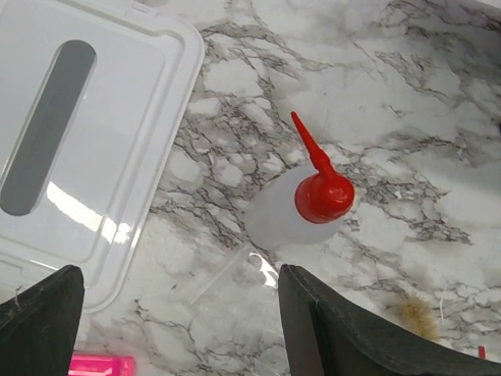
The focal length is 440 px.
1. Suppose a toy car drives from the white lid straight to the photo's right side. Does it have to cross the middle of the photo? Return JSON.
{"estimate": "yes"}
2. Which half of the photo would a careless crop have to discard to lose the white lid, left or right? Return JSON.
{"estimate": "left"}
